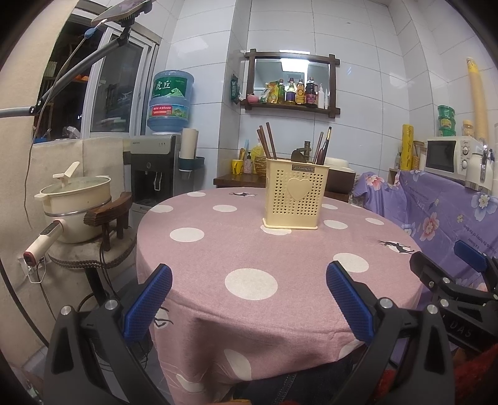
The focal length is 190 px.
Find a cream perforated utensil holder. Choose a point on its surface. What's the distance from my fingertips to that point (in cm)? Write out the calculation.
Where the fingertips would meet: at (248, 259), depth ≈ 13.1 cm
Cream perforated utensil holder: at (294, 184), depth ≈ 40.9 cm
Forward = object depth - fingertip depth = 40.9 - 13.1 = 27.8 cm
Right of the fingertips ≈ 10.0 cm
Down from the fingertips ≈ -8.8 cm
Straight-line distance = √(forward² + right² + down²) = √(27.8² + 10.0² + (-8.8)²) = 30.8 cm
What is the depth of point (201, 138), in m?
1.13
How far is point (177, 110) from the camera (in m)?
0.93
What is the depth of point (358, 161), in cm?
131.0
